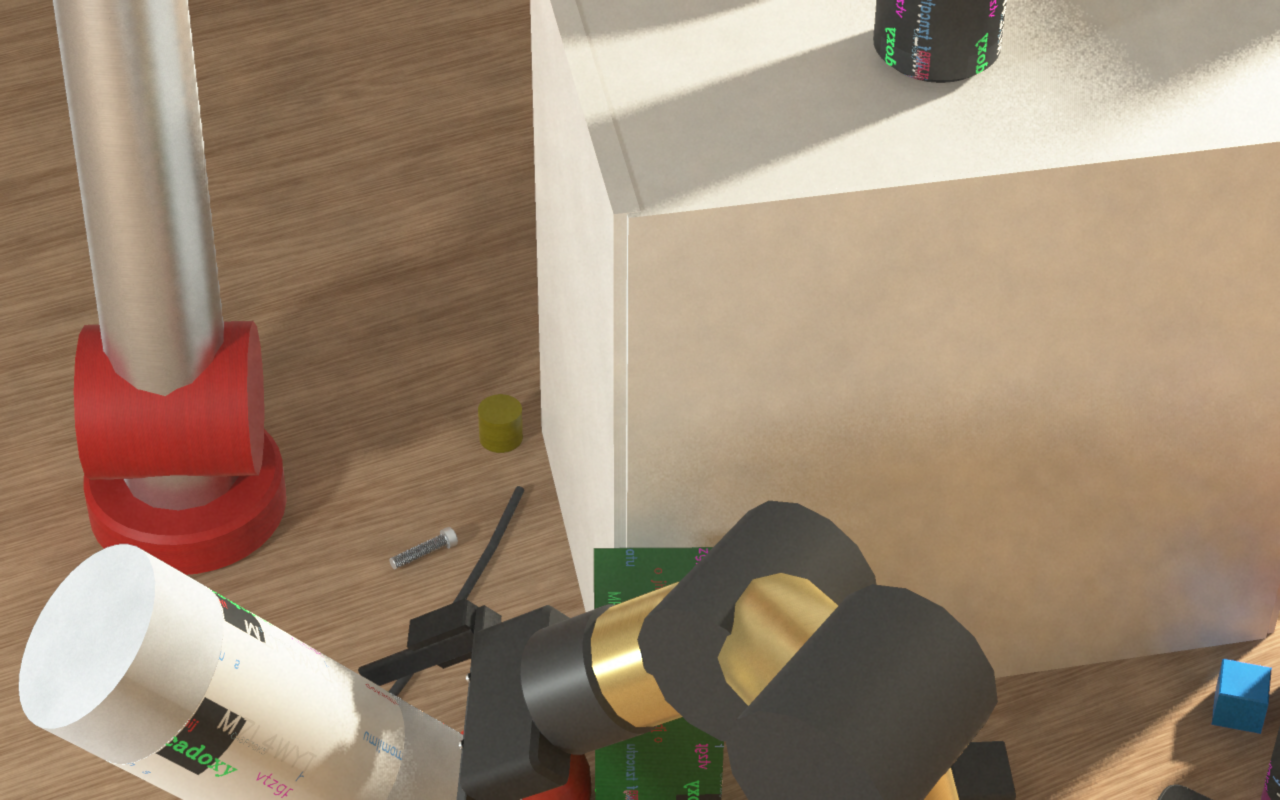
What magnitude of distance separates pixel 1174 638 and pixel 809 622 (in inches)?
24.23

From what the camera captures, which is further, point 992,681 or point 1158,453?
point 1158,453

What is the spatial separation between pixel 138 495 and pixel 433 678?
0.728ft

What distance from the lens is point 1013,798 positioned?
1476 millimetres

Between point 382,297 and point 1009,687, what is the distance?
0.530 metres

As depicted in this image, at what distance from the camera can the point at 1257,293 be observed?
139.1cm

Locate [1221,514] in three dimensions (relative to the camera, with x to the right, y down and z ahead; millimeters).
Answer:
(333, 65, 1506)

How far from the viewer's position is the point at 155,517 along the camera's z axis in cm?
161.2

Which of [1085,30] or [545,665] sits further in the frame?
[1085,30]

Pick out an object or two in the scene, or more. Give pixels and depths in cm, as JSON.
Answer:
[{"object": "block", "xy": [1241, 696], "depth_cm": 152.0}, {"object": "cylinder", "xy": [500, 423], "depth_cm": 168.8}]

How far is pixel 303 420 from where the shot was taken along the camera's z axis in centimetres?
172.7

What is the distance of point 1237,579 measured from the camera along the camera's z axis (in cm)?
154.9

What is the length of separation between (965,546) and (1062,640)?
11.5cm

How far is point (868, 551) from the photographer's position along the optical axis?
4.822 ft

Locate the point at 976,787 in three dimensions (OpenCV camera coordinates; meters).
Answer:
(0.189, 0.217, 1.478)

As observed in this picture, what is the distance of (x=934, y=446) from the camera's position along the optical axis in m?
1.423

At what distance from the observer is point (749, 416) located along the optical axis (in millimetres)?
1380

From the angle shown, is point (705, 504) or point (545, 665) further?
point (705, 504)
